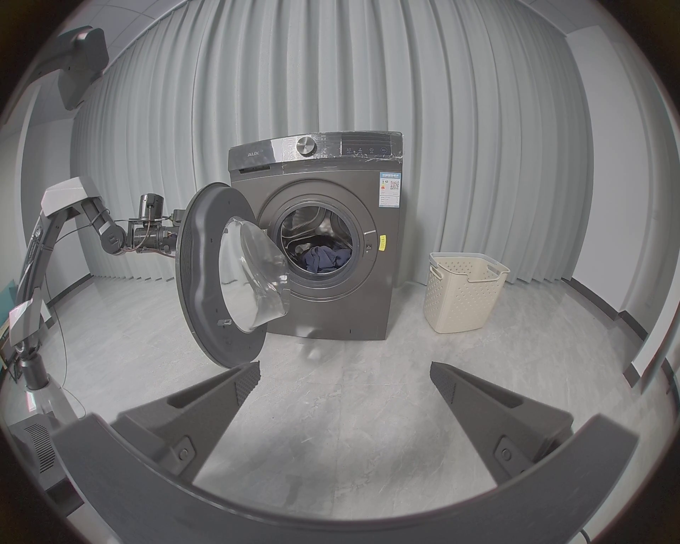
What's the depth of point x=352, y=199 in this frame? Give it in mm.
568 mm
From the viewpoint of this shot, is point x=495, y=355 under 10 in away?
nope
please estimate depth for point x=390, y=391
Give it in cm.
59.7 cm
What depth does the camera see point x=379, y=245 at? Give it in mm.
623 mm
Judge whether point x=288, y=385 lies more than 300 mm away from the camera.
yep
